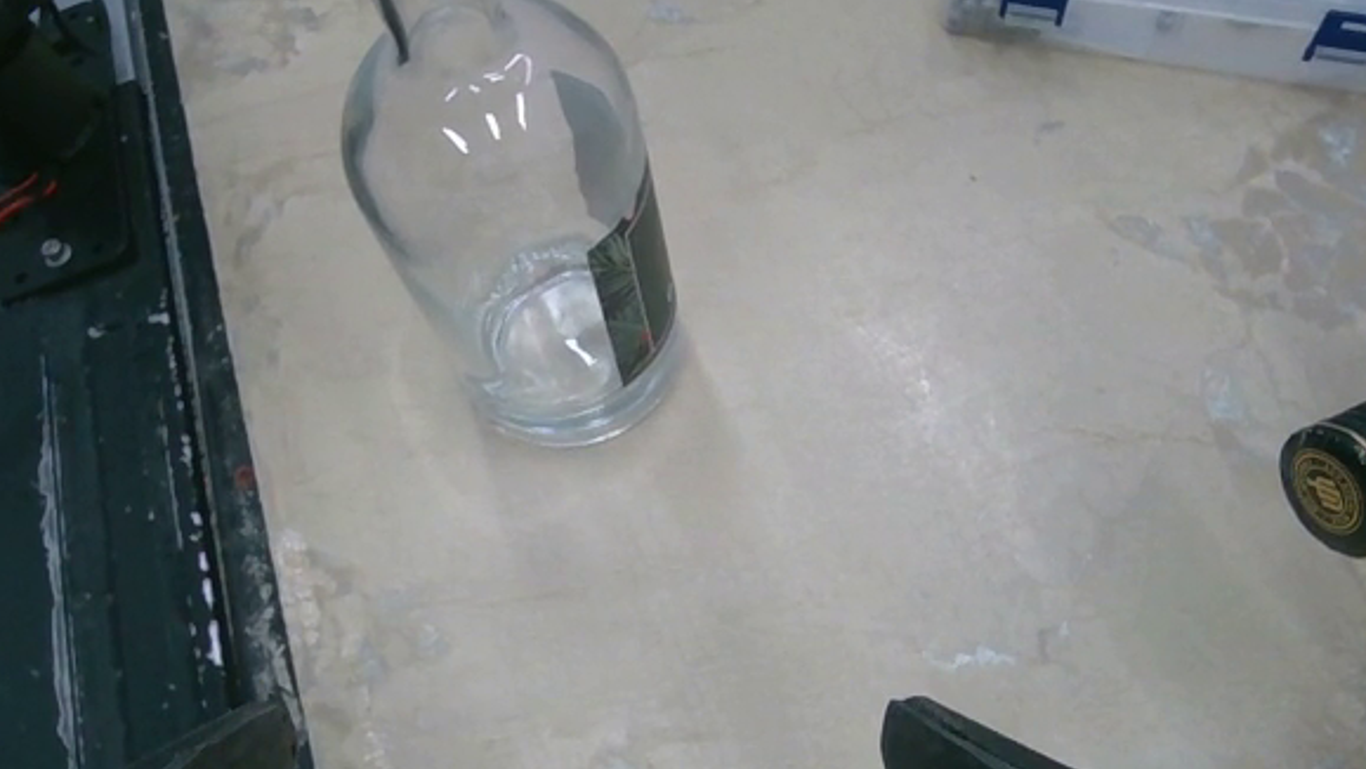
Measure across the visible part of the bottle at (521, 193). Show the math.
Physical size ≈ 8.5 cm
Edges: (371, 224), (650, 167)
Apparent size = √((650 − 371)² + (224 − 167)²) = 285 px
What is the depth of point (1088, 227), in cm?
41.2
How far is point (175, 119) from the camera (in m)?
0.538
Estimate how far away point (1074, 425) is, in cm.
37.6
